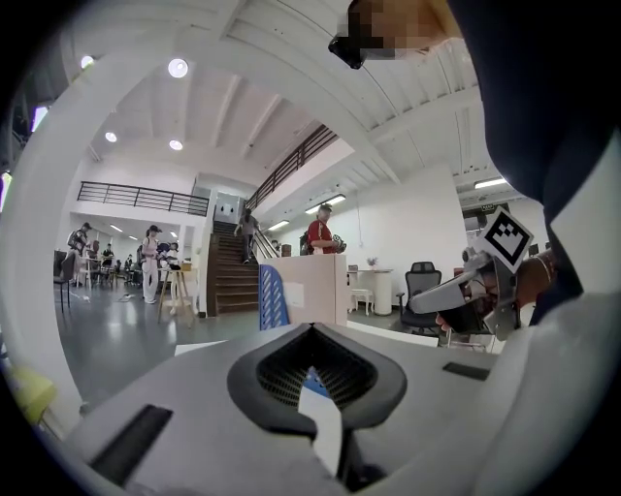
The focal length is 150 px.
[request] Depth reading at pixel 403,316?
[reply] 5 ft
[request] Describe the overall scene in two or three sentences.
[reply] A fisheye view shows a large, bright indoor space with white walls, a grey floor and a staircase leading to an upper level with railings. Several people are standing or walking around, including one in a red top near the middle. A dark gripper part is in the foreground, and a person stands close by on the right next to a device with a black-and-white square marker.
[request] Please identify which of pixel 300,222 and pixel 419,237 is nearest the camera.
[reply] pixel 419,237
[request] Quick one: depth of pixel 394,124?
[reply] 4 ft
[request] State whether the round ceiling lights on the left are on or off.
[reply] They are on.
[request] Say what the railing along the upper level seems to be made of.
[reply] The railing seems to be made of dark metal.
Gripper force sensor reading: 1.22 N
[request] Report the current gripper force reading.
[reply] The gripper force reading is 1.22 N.
